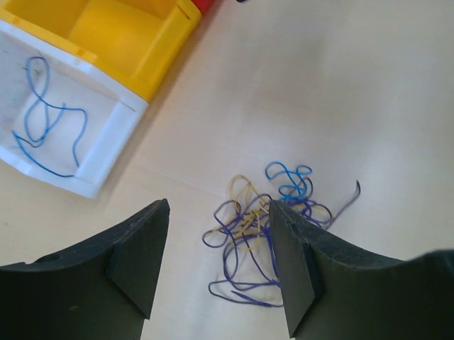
(1) How far is the yellow bin at x=130, y=38 laterally from where the fingertips are in inches?
Solution: left: 5
(2) Along the approach axis only, how far from the fingertips to the yellow bin at x=130, y=38 in inches?
Solution: 11
